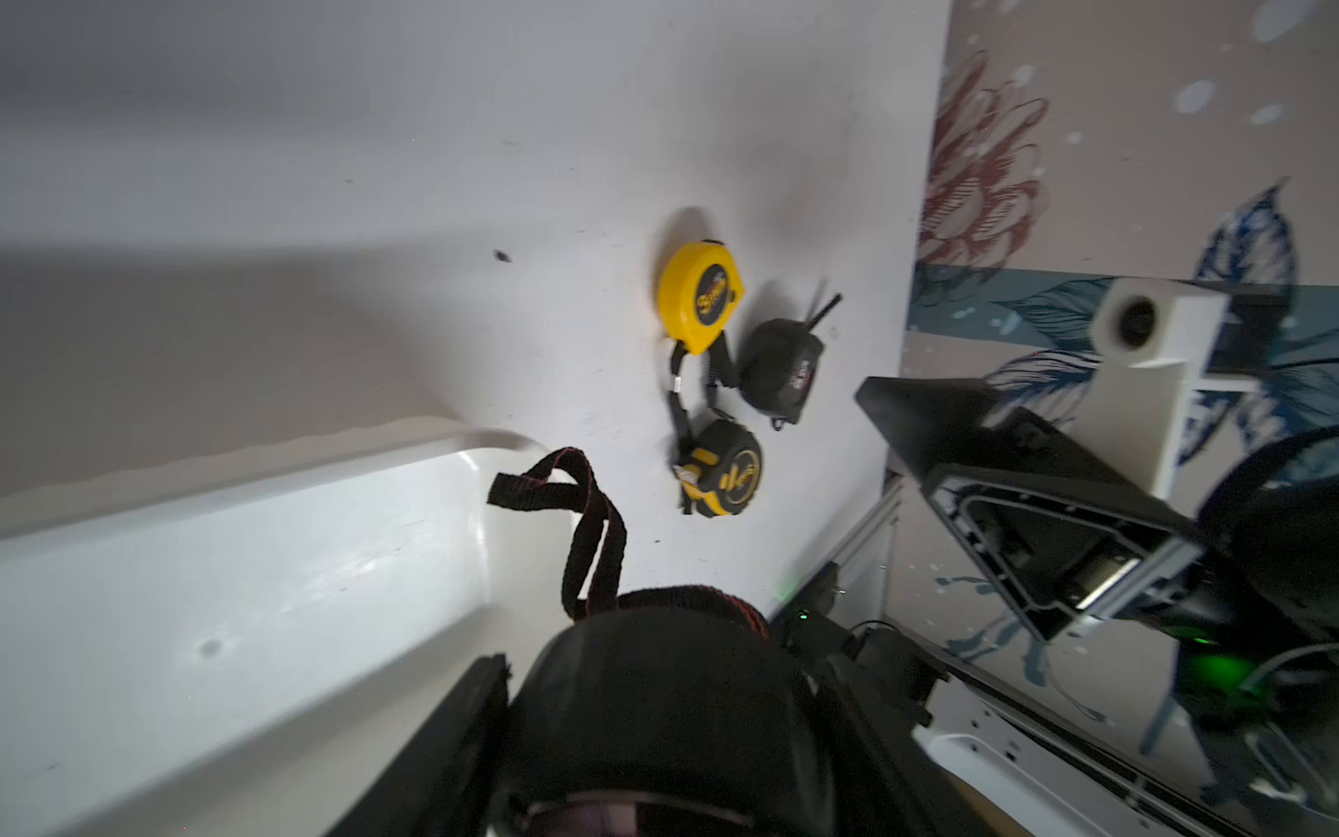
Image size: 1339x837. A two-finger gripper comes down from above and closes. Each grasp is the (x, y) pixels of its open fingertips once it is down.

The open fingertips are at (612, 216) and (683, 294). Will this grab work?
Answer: No

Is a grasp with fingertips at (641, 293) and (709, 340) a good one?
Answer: Yes

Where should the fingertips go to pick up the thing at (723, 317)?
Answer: [[653, 375], [702, 232]]

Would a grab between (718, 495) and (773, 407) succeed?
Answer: No

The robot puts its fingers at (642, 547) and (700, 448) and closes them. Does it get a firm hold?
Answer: No

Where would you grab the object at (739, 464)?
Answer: [[678, 498], [734, 412]]

